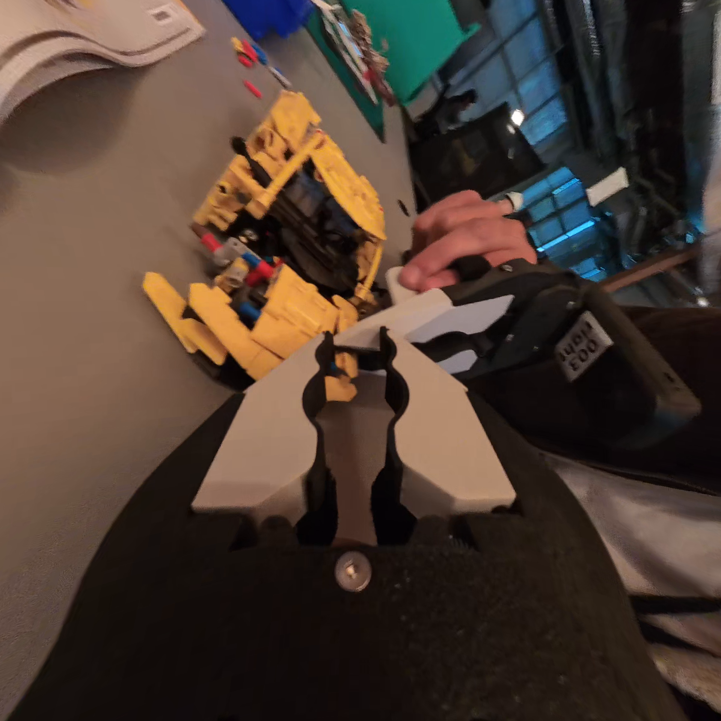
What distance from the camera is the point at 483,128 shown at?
1.186 m

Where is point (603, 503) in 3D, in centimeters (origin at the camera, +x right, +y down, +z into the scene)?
(21.6, 12.7, 26.9)

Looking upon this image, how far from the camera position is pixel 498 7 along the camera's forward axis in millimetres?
4578

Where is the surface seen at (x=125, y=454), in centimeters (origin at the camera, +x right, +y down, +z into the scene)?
(-8.5, 3.4, 10.9)

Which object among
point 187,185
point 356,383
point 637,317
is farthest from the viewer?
point 637,317

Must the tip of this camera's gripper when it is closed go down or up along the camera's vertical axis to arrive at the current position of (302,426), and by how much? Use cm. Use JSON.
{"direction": "down", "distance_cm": 3.2}

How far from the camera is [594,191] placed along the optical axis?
310.8 cm

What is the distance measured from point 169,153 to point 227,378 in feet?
0.466

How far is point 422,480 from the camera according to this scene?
0.068m

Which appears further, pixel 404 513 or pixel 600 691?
pixel 404 513

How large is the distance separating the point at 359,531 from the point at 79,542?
0.434 ft

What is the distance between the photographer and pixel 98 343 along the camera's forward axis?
11.6 centimetres

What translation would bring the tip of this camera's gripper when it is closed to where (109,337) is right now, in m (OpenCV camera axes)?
(-0.099, 0.005, -0.033)

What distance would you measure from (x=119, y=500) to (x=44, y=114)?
0.548ft

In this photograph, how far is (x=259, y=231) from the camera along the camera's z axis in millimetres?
162

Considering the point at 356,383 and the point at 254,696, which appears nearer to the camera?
the point at 254,696

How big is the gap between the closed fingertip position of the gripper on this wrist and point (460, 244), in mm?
86

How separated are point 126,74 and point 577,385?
0.327 m

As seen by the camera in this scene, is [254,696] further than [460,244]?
No

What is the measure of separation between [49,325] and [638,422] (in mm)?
256

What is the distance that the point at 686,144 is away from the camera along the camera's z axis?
10.339 ft

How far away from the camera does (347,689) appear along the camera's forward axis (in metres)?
0.038

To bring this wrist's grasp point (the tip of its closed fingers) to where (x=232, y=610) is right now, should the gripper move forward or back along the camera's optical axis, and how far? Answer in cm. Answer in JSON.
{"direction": "back", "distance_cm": 10.8}

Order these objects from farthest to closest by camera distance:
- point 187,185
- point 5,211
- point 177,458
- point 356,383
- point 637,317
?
point 637,317 → point 356,383 → point 187,185 → point 5,211 → point 177,458

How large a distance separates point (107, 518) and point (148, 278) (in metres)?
0.094

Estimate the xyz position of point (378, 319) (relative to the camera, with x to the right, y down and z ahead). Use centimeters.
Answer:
(0.9, -2.1, 15.7)

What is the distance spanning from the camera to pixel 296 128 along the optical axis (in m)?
0.176
